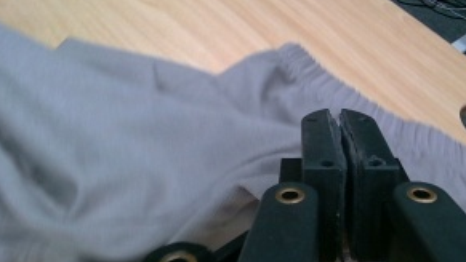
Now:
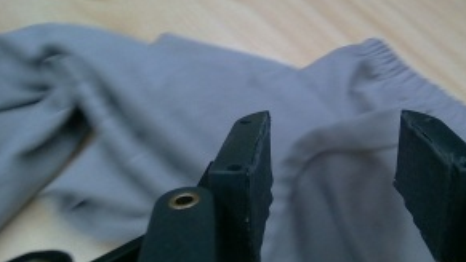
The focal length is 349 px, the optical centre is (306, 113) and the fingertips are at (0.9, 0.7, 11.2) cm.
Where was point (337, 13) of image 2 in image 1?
[257, 18]
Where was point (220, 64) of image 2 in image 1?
[127, 71]
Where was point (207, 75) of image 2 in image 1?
[111, 83]
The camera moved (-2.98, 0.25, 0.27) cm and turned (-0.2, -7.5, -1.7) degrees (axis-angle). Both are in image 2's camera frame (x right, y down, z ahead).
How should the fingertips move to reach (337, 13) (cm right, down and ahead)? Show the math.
Match in image 1: (257, 18)
Lens distortion: small
Corrected for the turn = (257, 18) rotated by (0.2, 7.5, 1.7) degrees = (306, 17)
Parallax in x = 306 - 337 = -31 px
Pixels from centre = 306 - 306 = 0 px
Depth = (focal length * move right - pixels from centre * move ahead) / parallax = (349 * (-2.98) - 0 * 0.27) / (-31) = (-1040.02 - 0) / (-31) = -1040.02 / (-31) = 33.5 cm
Right of the camera = (x - centre x) * depth / focal length = (337 - 306) * 33.5 / 349 = 3.0 cm
Down from the camera = (y - centre y) * depth / focal length = (13 - 113) * 33.5 / 349 = -9.6 cm
Offset = (right, down, depth) - fingertips = (3.0, -9.6, 33.5) - (0.9, 0.7, 11.2) = (2.1, -10.3, 22.3) cm
Between the fingers? no
